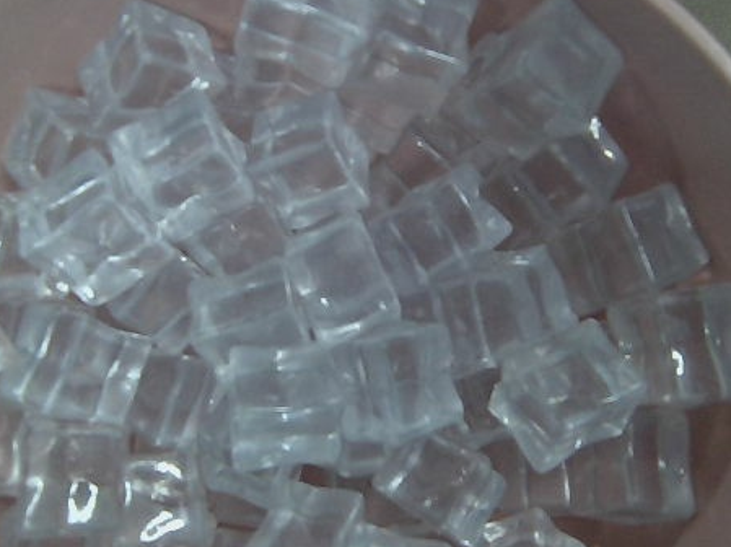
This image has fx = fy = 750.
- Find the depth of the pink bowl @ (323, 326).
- 17.0 centimeters.
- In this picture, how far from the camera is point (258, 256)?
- 17.5 centimeters.
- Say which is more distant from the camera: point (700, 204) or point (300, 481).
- Point (300, 481).
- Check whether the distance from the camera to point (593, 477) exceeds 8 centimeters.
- Yes.
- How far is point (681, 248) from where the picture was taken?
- 16.0 centimeters.
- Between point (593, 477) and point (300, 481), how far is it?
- 7.0 centimeters.
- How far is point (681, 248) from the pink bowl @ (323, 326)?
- 7.9 centimeters.
